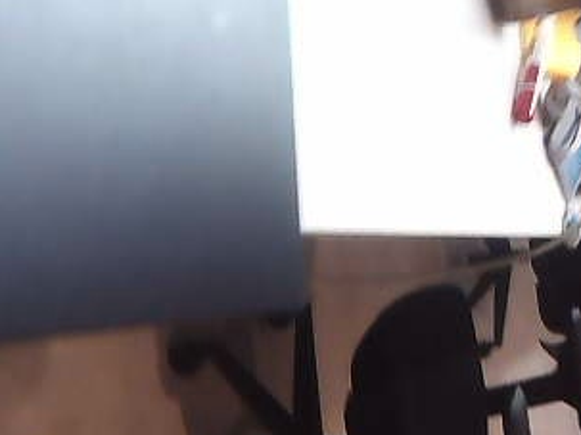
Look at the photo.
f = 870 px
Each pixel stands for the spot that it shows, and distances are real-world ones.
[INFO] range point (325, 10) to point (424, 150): 0.138 m
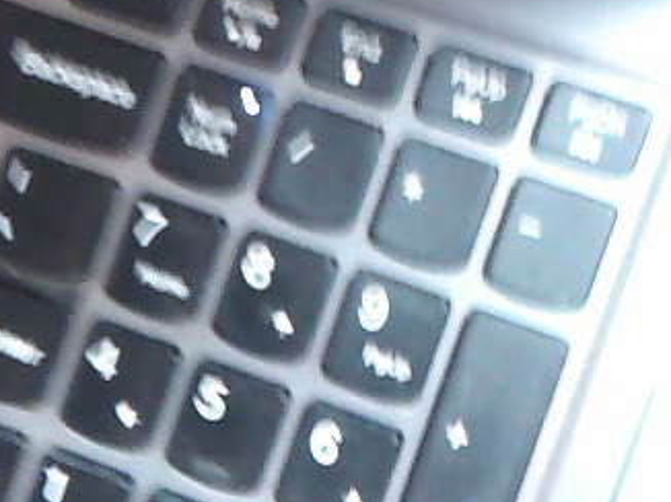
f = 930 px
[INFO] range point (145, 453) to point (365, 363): 0.032 m
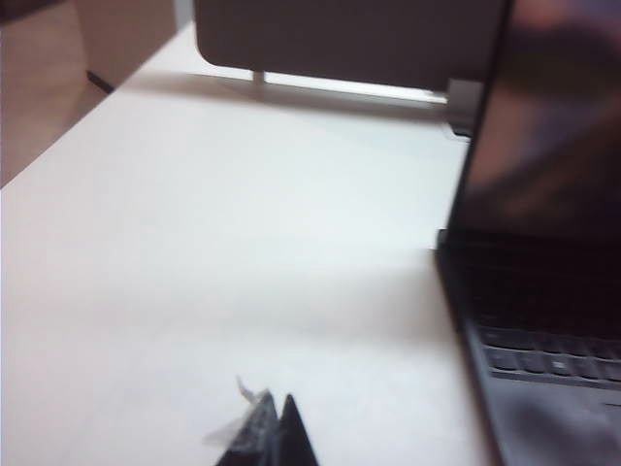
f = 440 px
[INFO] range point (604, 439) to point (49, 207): 0.485 m
